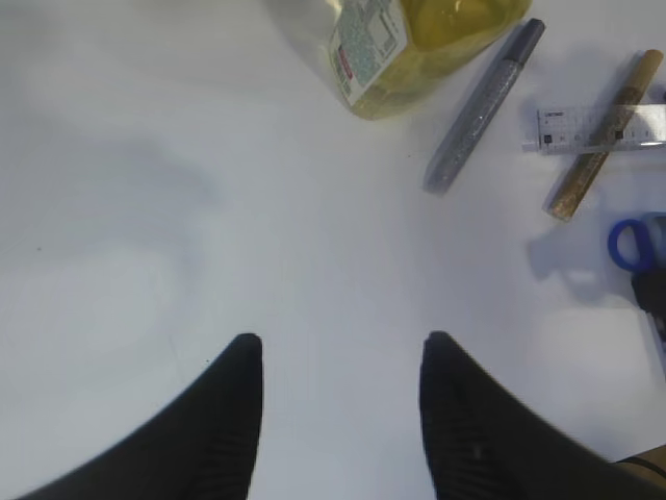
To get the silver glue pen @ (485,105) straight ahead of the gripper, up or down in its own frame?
up
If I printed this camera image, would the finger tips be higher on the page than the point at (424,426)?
yes
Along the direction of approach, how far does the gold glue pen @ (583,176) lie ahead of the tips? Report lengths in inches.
about 9.1 in
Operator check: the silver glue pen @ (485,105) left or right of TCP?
right
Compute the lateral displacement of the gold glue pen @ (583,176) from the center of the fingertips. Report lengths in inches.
6.3 in right
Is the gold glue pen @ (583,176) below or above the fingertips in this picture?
above
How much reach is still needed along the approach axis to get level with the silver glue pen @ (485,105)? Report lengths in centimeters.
about 23.4 cm
